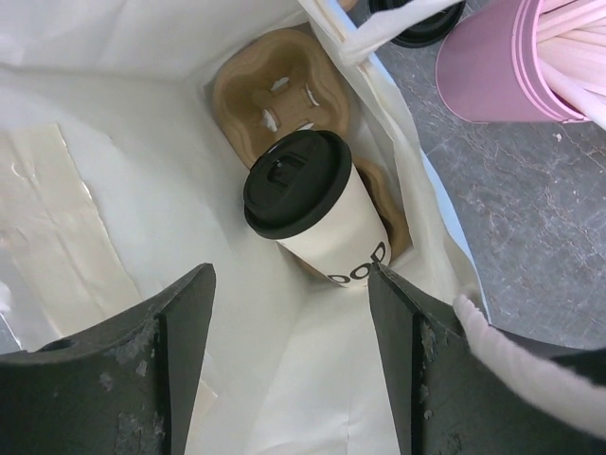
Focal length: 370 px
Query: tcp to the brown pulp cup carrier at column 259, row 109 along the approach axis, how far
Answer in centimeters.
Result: around 22.3 centimeters
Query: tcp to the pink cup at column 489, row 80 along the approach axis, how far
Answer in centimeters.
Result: around 18.3 centimeters
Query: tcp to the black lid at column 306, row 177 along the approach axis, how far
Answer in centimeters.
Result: around 10.6 centimeters
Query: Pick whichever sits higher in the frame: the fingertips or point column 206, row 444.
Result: the fingertips
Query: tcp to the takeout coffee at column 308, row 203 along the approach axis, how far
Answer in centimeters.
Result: around 9.5 centimeters
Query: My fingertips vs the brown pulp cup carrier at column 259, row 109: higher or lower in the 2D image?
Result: lower
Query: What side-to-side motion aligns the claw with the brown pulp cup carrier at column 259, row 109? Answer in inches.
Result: left 1.4 inches
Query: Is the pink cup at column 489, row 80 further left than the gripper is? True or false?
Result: false
